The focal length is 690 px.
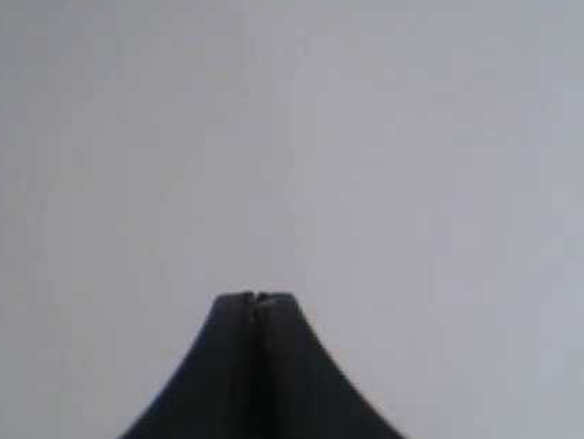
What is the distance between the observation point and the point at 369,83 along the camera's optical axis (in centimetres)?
67.7

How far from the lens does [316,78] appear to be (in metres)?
0.670

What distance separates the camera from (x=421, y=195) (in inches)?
28.29

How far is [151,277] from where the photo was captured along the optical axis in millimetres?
690

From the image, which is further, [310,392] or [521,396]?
[521,396]

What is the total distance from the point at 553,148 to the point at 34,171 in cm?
51.6

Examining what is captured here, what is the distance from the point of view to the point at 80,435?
2.270 feet

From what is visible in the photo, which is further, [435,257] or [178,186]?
[435,257]

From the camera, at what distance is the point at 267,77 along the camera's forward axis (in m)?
0.670

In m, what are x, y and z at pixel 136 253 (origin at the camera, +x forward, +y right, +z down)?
(0.684, -0.156, 0.034)

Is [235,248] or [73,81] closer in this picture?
[73,81]

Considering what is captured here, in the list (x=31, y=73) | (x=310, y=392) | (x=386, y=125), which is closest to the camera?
(x=310, y=392)

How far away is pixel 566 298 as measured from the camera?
2.494 feet

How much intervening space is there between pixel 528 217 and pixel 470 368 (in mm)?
169

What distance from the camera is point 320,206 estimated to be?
70.7 cm

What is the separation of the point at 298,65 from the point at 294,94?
0.100 feet

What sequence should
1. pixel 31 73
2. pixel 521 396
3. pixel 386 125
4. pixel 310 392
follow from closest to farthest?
pixel 310 392 < pixel 31 73 < pixel 386 125 < pixel 521 396

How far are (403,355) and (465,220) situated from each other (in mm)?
155

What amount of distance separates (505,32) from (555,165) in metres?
0.150

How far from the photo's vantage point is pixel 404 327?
739mm

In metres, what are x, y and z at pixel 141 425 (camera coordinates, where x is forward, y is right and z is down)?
(0.077, -0.016, 0.022)

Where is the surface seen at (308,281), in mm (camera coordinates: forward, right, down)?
(716, 16, 63)

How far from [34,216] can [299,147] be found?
0.271 meters
